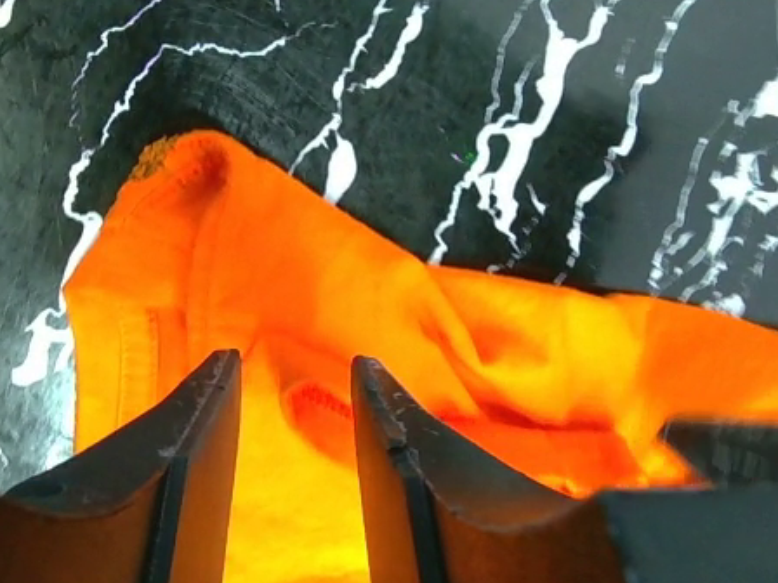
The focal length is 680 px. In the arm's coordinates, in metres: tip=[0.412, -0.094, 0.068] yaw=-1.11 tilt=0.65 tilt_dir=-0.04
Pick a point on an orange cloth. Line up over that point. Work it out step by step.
Orange cloth: pixel (268, 266)
Spot straight below the gripper: (251, 321)
Gap right in the picture ≈ 0.006 m
Gap up in the picture ≈ 0.014 m
Picture right, in the arm's axes = (cos(yaw), sin(yaw)) = (cos(-1.11), sin(-1.11)) = (0.445, -0.896)
Picture up, in the arm's axes = (-sin(yaw), cos(yaw)) = (0.896, 0.445)
Move = gap right × picture right + gap up × picture up = 0.006 × (0.445, -0.896) + 0.014 × (0.896, 0.445) = (0.015, 0.001) m
Goal = tip + move = (0.412, -0.094) + (0.015, 0.001) = (0.427, -0.093) m
Distance to move = √(0.015² + 0.001²) = 0.015 m
Lined up before the move (within 0.02 m)? 0.015 < 0.02, so yes
